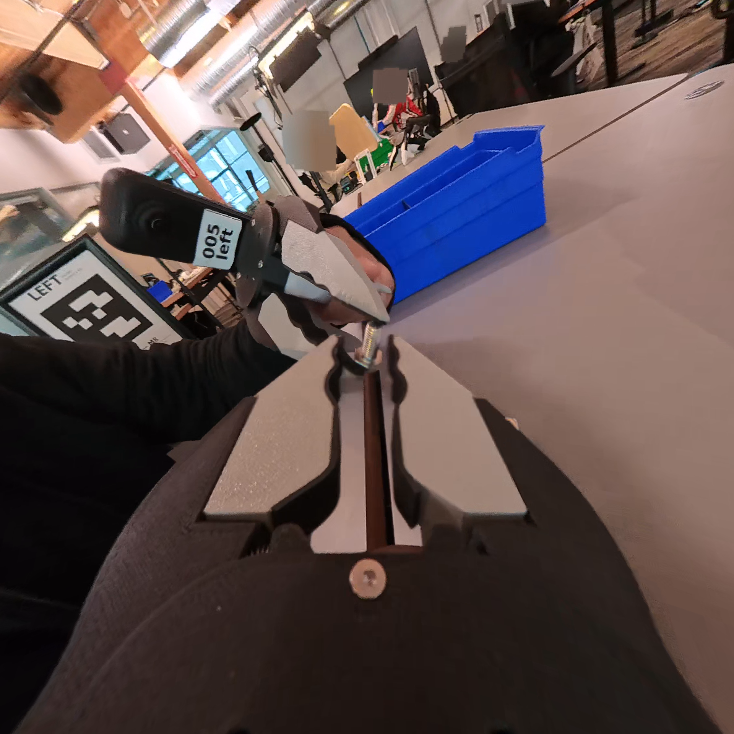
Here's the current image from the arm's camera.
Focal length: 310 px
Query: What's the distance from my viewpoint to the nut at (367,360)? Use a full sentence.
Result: From the lens, the nut at (367,360) is about 14.2 cm away.
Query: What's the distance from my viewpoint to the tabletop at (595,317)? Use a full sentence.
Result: From the lens, the tabletop at (595,317) is about 24.0 cm away.
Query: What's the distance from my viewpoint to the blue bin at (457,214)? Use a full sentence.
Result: From the lens, the blue bin at (457,214) is about 35.9 cm away.
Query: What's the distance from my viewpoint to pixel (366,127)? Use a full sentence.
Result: From the lens, pixel (366,127) is about 148.9 cm away.
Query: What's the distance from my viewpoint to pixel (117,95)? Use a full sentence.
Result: From the lens, pixel (117,95) is about 374.3 cm away.
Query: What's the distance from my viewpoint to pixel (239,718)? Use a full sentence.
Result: From the lens, pixel (239,718) is about 3.7 cm away.
